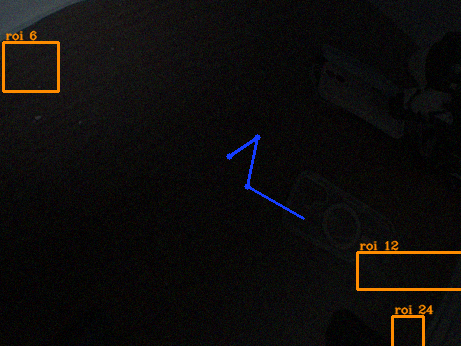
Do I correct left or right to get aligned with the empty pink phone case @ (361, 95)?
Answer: Right.
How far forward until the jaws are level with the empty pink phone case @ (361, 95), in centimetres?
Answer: 35.9 cm.
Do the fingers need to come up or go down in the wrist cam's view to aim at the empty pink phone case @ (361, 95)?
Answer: Up.
